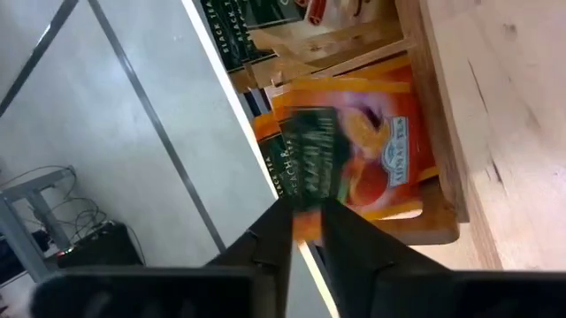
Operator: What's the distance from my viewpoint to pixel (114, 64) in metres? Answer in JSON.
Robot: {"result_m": 1.50}
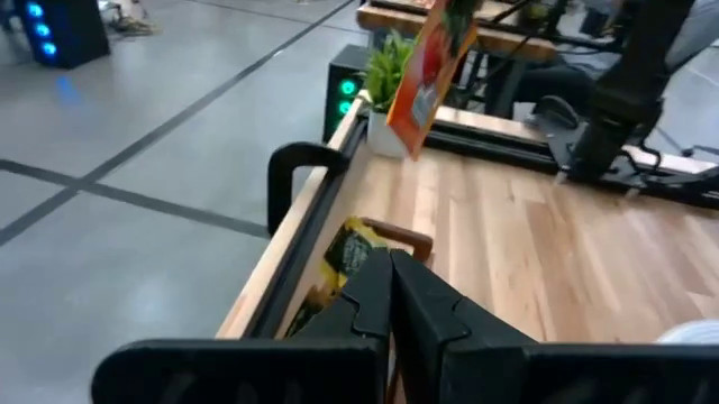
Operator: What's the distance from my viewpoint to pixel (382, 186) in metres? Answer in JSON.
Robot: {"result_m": 0.48}
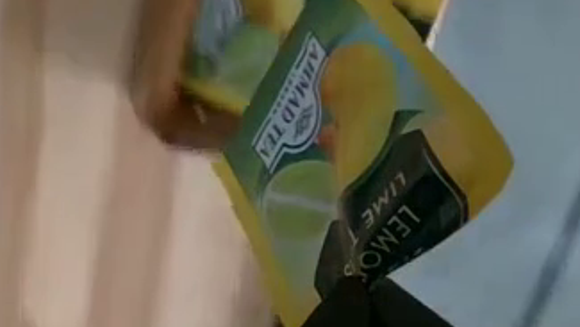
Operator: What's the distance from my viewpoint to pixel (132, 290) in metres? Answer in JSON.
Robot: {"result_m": 0.27}
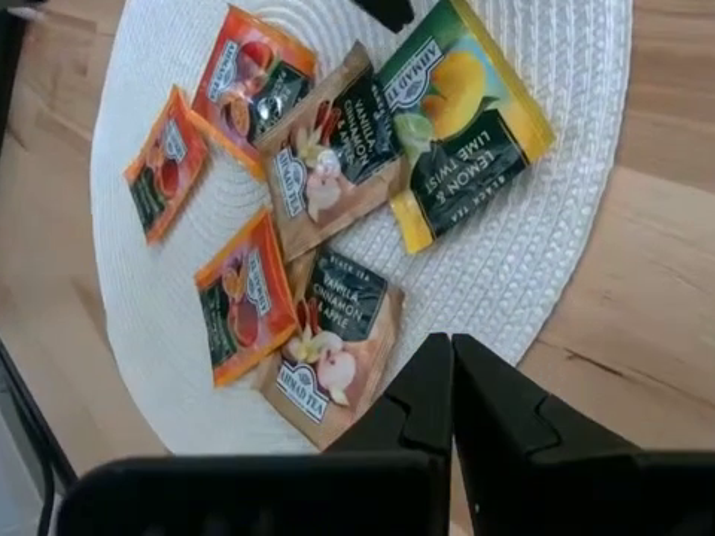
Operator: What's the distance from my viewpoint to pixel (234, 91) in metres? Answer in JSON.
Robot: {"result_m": 0.26}
